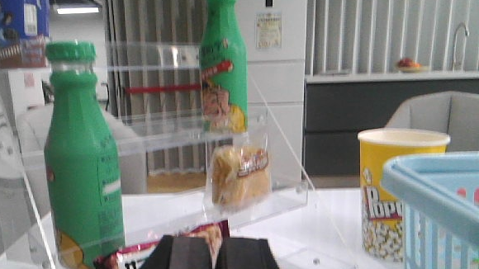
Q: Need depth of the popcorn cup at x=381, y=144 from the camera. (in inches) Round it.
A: ~22 in
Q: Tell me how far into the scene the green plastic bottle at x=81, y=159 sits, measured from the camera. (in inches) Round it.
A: ~14 in
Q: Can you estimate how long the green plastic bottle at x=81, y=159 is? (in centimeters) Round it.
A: ~19 cm
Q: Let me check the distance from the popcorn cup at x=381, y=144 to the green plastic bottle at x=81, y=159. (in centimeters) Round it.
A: ~40 cm
